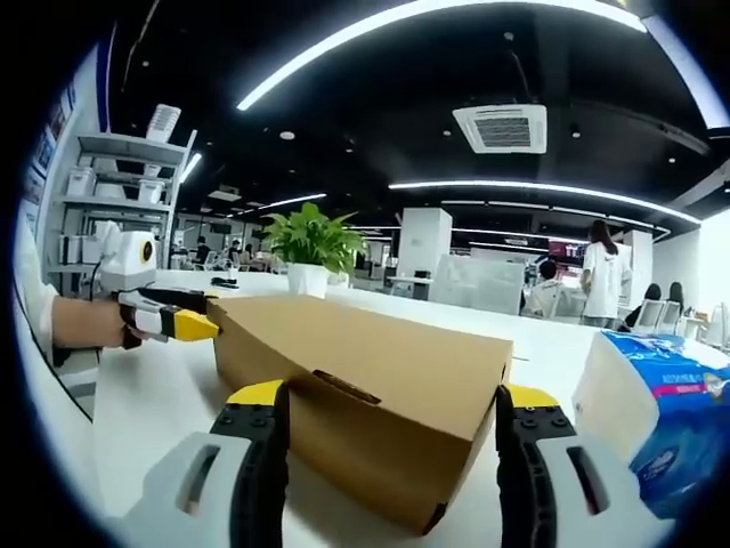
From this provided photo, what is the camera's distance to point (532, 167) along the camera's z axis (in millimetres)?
2831

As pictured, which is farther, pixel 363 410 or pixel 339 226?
pixel 339 226

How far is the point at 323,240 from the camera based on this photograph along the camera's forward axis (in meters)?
0.769

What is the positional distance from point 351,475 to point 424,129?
3.239m

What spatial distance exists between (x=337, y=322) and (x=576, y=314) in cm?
266.6

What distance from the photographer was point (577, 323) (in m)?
1.881

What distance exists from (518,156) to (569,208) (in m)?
2.385

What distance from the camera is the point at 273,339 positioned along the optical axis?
13.8 cm

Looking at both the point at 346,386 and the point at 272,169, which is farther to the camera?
the point at 272,169

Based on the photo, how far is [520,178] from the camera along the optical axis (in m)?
3.282

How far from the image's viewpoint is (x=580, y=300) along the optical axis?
1.873 meters

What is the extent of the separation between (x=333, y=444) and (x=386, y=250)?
561.7 cm

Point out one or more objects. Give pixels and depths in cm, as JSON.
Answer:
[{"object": "potted plant", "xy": [310, 255], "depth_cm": 76.1}, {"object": "box", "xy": [365, 383], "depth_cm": 10.3}]

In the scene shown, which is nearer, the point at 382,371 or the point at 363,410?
the point at 363,410

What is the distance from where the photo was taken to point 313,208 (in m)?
0.762

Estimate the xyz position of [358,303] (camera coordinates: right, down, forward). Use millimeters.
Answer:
(-98, 92, 895)

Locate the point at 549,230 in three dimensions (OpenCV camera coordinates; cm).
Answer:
(390.8, -115.4, 467.4)

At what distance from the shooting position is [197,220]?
455.3 centimetres
